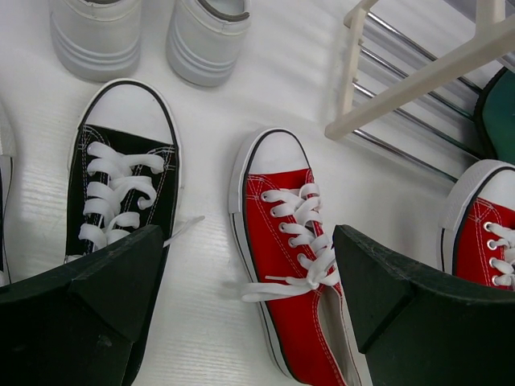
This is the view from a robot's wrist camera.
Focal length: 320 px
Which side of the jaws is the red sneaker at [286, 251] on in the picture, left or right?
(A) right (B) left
A
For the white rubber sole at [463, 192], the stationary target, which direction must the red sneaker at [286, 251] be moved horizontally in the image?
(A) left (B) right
B
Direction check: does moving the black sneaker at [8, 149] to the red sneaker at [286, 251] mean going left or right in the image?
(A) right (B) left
A
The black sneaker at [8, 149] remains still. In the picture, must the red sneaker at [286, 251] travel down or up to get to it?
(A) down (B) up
B
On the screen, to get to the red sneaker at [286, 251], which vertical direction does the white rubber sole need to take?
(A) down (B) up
A
